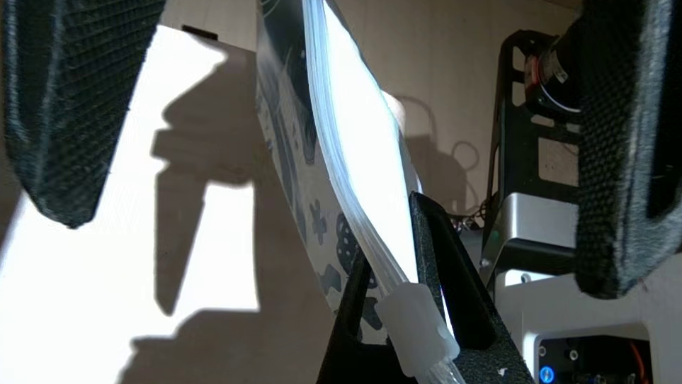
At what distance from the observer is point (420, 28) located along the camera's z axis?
54.29 inches

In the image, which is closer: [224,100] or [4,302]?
[4,302]

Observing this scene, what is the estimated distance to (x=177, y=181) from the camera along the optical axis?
0.869 feet

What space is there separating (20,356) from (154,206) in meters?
0.09

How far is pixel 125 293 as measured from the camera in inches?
9.43

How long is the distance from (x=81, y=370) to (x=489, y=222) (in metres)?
0.41

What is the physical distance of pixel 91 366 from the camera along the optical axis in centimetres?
22.5

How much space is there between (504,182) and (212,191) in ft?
1.11

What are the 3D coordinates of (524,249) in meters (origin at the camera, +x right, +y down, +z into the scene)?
(0.191, 0.060, 0.470)

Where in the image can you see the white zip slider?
(419,331)

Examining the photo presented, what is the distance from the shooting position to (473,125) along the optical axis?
1.31m

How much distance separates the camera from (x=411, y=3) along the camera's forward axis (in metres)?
1.40

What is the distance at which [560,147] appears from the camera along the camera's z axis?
526mm

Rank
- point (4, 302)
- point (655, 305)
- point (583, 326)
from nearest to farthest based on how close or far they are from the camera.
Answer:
point (4, 302) < point (655, 305) < point (583, 326)

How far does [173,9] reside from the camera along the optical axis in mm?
1193

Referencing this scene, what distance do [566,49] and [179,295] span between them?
1.485 feet

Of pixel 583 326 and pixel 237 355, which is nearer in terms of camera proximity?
pixel 237 355

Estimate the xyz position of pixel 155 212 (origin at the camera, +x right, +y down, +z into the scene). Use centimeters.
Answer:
(-10.2, 1.2, 25.6)
